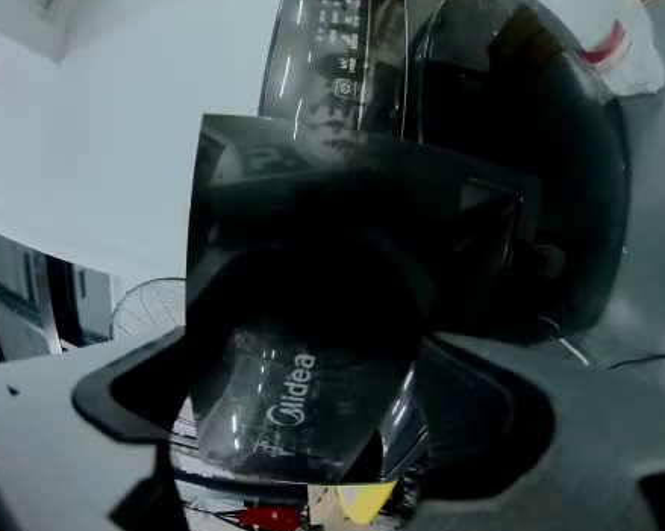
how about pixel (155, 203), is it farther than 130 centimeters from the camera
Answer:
No
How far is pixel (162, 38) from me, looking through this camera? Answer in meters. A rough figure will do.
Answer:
0.59 meters
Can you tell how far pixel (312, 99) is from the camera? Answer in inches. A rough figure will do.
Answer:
7 inches
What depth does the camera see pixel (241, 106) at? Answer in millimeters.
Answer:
819 millimeters
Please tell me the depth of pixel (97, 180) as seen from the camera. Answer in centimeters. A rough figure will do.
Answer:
72 centimeters
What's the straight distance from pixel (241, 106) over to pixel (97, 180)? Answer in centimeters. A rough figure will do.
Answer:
83 centimeters
